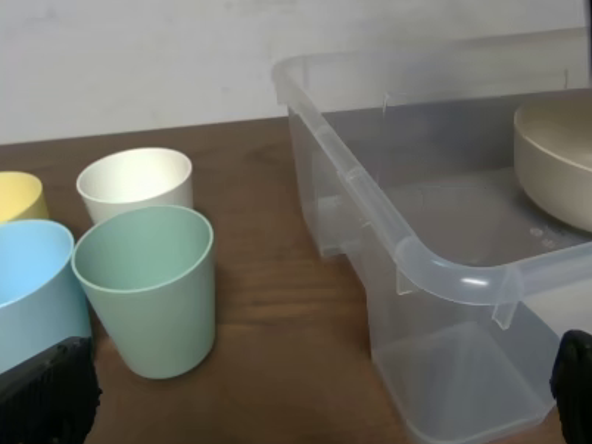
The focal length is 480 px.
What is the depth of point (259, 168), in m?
0.511
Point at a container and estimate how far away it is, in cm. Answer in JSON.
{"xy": [483, 278], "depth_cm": 16.3}
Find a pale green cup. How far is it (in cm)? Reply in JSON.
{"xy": [143, 254], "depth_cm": 30.8}
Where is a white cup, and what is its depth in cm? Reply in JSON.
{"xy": [140, 179], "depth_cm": 36.5}
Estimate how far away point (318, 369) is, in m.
0.293
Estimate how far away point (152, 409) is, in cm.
27.2
